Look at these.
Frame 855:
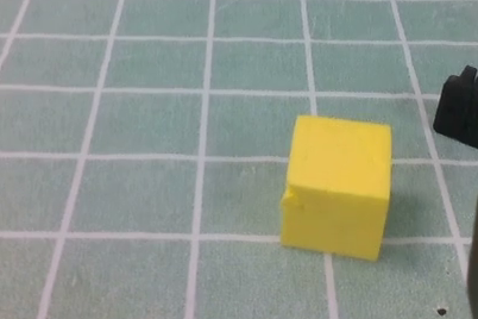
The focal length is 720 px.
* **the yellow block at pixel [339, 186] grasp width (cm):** 3
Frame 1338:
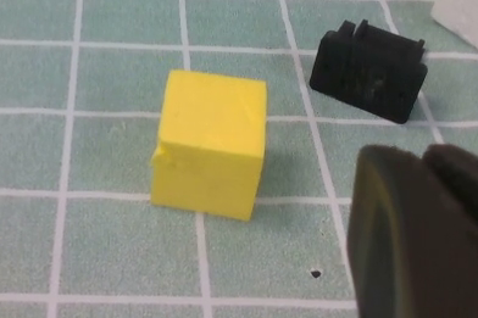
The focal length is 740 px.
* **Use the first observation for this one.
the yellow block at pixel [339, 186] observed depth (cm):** 24
